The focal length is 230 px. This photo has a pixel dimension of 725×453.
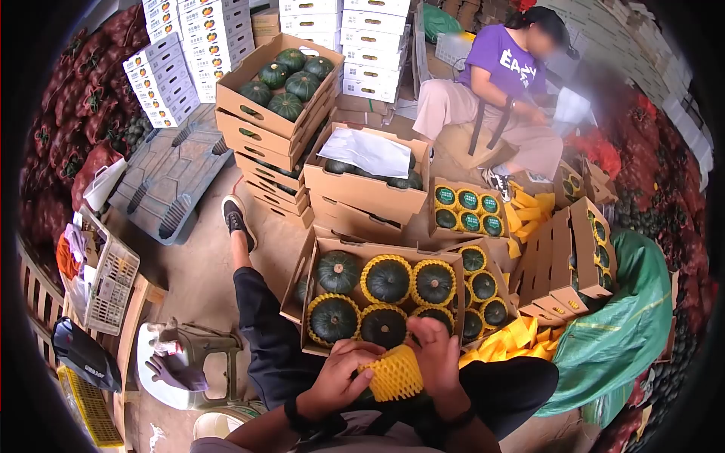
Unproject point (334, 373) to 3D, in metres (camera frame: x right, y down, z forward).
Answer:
(-0.045, 0.191, 0.248)

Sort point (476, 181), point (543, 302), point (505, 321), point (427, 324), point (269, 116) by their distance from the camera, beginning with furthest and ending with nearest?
1. point (476, 181)
2. point (505, 321)
3. point (543, 302)
4. point (269, 116)
5. point (427, 324)

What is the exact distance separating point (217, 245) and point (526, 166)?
1392 mm

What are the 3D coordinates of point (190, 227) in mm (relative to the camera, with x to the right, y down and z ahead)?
(-774, 19, 784)

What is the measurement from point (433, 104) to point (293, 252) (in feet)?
2.425

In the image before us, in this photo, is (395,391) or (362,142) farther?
(362,142)

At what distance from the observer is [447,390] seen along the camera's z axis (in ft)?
0.877

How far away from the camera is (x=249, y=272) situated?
639 mm

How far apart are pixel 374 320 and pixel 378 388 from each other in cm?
22.0

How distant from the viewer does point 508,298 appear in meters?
0.701

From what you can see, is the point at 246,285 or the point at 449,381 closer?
the point at 449,381

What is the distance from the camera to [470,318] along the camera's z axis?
2.238ft

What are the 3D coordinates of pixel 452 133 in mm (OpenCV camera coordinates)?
(409, -438, 1039)

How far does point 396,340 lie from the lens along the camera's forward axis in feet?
1.493

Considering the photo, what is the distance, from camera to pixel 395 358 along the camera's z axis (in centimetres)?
26.0

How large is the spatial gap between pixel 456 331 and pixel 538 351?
19.91 inches

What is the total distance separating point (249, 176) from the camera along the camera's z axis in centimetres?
73.2

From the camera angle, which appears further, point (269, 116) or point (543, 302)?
point (543, 302)

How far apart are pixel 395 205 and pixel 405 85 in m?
1.180

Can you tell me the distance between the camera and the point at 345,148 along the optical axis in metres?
0.659

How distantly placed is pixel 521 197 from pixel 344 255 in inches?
37.84

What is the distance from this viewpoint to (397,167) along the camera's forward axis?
664 millimetres

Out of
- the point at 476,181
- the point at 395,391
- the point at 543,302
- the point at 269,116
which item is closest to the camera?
the point at 395,391
